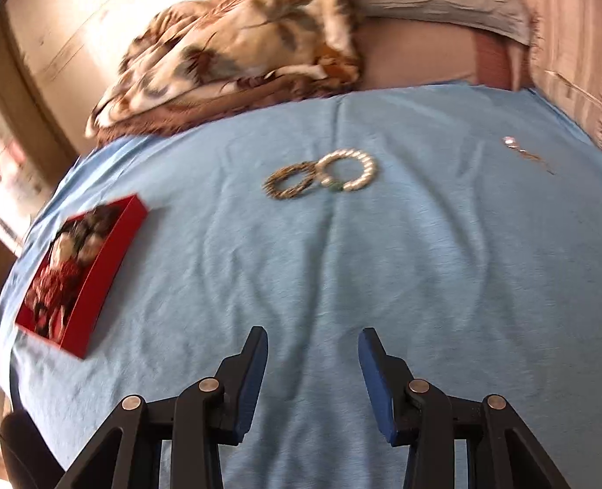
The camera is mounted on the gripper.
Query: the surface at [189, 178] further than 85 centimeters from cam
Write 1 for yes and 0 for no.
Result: 0
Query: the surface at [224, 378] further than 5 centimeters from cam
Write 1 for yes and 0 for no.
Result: 1
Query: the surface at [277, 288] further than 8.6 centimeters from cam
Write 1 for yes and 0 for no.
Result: 1
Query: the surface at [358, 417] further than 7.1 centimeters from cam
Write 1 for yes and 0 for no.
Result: 1
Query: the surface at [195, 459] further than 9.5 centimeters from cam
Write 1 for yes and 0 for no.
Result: 0
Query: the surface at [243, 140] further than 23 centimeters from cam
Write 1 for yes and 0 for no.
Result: 1
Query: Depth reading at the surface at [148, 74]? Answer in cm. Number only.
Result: 47
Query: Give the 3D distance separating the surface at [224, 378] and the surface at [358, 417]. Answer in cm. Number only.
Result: 10
